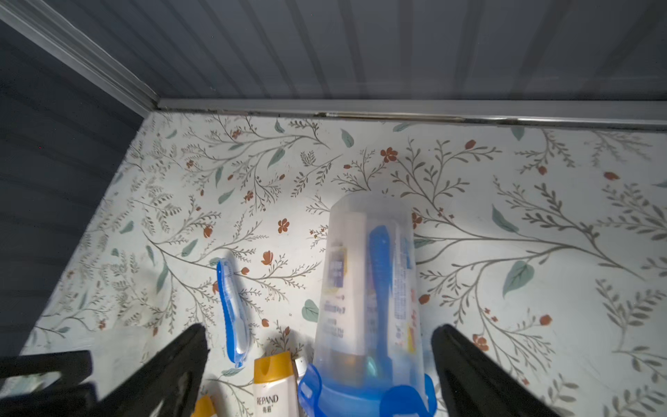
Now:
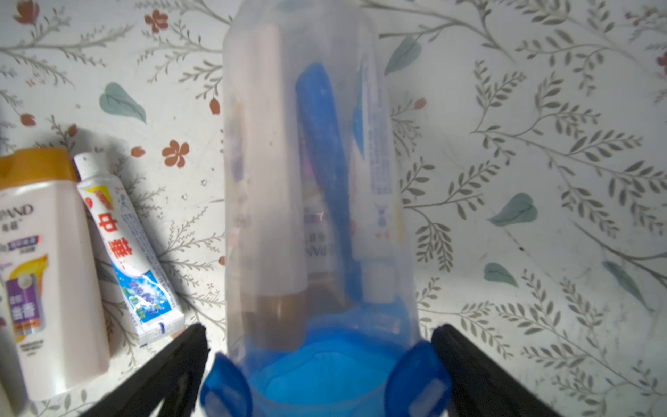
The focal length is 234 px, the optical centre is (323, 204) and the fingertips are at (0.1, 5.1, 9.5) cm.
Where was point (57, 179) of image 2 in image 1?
[287, 376]
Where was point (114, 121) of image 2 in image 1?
[309, 325]
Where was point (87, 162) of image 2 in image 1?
[302, 363]
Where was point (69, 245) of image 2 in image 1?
out of view
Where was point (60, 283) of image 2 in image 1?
out of view
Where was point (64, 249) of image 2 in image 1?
out of view
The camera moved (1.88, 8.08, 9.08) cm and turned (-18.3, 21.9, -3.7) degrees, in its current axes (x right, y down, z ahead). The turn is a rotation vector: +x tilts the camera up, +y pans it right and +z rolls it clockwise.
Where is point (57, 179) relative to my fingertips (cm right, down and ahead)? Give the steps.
Same point in image 1: (287, 376)
Lens distortion: small
Corrected for the turn = (287, 376) rotated by (18.3, -21.9, 3.7) degrees = (190, 289)
Parallax in x = 190 − 57 = 133 px
Pixels from centre = 190 − 323 = -133 px
Depth = (focal length × move right − pixels from centre × move ahead) ÷ parallax = (234 × 1.88 − (-133) × 9.08) ÷ 133 = (439.92 − (-1207.64)) ÷ 133 = 1647.56 ÷ 133 = 12.4 cm
Right of the camera = (x − centre x) × depth ÷ focal length = (57 − 323) × 12.4 ÷ 234 = -14.1 cm
Down from the camera = (y − centre y) × depth ÷ focal length = (179 − 204) × 12.4 ÷ 234 = -1.3 cm
From the fingertips = (right, down, depth) − fingertips = (-14.1, -1.3, 12.4) − (0.1, 5.1, 9.5) = (-14.2, -6.4, 2.9) cm
If I closed now, would that point be between the fingertips? no
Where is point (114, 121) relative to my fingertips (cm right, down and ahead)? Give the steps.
Same point in image 1: (309, 325)
Lens distortion: small, but non-square pixels can throw off triangulation
Depth ≈ 14.4 cm
Right of the camera ≈ -12.9 cm
Down from the camera ≈ -4.8 cm
From the fingertips = (right, down, depth) − fingertips = (-12.9, -4.8, 14.4) − (0.1, 5.1, 9.5) = (-13.0, -9.9, 4.9) cm
If I closed now, would that point be between the fingertips? no
